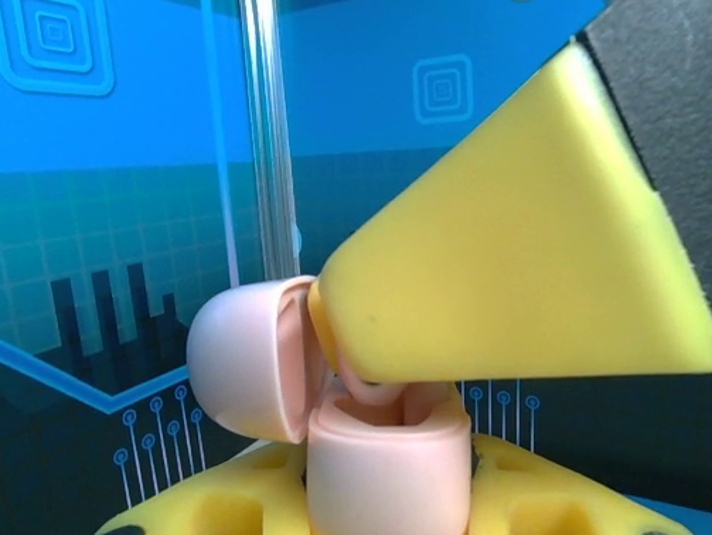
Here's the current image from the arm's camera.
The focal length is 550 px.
Work out how far the case lid at x=245, y=361 is from the camera's viewpoint. Tell me briefly.
=> Somewhere near 68 millimeters.
Is the pale pink charging case at x=387, y=497 nearer the camera than the spot at x=633, y=481, or is it the reverse? Answer in a sentence.
=> The pale pink charging case at x=387, y=497 sits closer.
In terms of depth, which comes first from the camera: the spot at x=81, y=14 or the spot at x=455, y=419? Answer in a sentence.
=> The spot at x=455, y=419 is closest.
The case lid at x=245, y=361 is how far from the pale pink charging case at x=387, y=497? Tell me briefly.
=> Around 23 millimeters.
